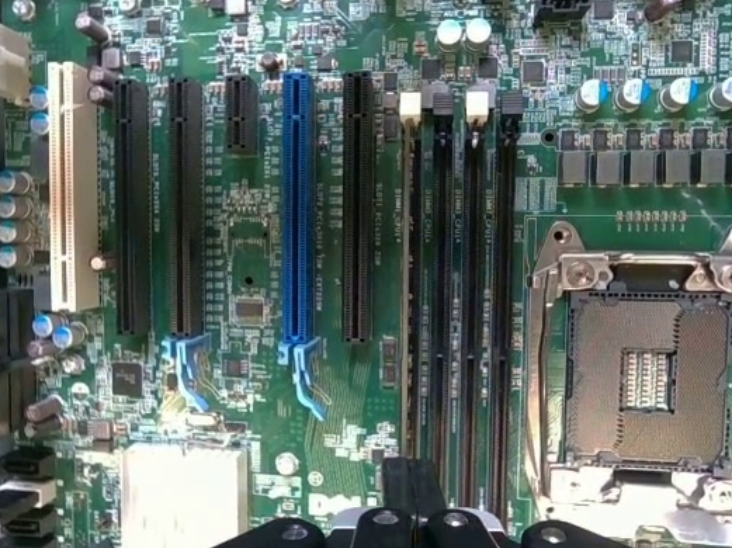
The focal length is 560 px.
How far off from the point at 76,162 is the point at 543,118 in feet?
0.524

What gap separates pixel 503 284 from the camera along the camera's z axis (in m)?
0.184

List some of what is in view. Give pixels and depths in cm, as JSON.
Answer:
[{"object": "thin green-sided strip", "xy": [410, 288], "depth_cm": 18.9}, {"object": "white latch", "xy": [410, 104], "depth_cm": 16.9}, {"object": "motherboard", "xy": [255, 276], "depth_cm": 19.8}]

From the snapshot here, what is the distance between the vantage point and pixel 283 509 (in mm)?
201

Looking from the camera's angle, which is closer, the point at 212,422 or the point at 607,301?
the point at 607,301

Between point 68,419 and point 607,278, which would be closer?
point 607,278

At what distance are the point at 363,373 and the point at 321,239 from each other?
0.161ft

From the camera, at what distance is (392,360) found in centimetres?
19.3

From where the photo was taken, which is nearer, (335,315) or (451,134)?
(451,134)

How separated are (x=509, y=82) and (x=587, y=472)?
0.133m

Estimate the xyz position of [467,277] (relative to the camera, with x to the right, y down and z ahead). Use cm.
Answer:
(3.4, 0.1, 18.5)

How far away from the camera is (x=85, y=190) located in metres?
0.194

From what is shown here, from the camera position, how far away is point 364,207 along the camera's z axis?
7.33 inches

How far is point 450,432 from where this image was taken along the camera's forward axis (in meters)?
0.190

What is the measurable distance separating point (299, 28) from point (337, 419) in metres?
0.137

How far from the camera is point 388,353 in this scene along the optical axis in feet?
0.633

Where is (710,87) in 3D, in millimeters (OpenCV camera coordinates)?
(110, -60, 175)

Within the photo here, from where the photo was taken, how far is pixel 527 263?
0.607 ft
